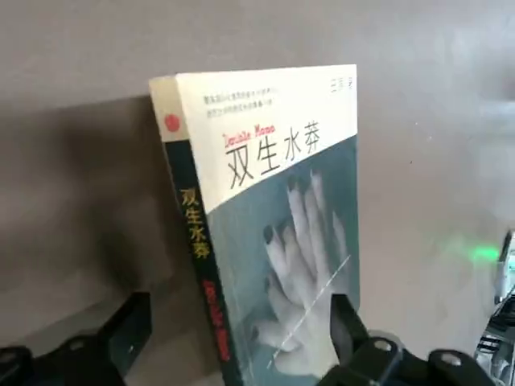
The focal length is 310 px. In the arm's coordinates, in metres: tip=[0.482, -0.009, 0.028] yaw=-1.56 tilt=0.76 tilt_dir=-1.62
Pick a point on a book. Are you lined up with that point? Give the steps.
Book: pixel (274, 209)
Spot straight below the gripper: (242, 298)
Offset right in the image ≈ 0.018 m
Offset up in the image ≈ 0.044 m
Image right, in the arm's axes = (cos(yaw), sin(yaw)) = (cos(-1.56), sin(-1.56)) = (0.011, -1.000)
Image up, in the arm's axes = (-sin(yaw), cos(yaw)) = (1.000, 0.011)
Move = offset right × image right + offset up × image up = 0.018 × (0.011, -1.000) + 0.044 × (1.000, 0.011) = (0.044, -0.018) m
Target = tip + move = (0.482, -0.009) + (0.044, -0.018) = (0.526, -0.027) m
Length of the move = √(0.044² + (-0.018)²) = 0.048 m
Lined up (within 0.02 m)? 0.048 ≥ 0.02, so no
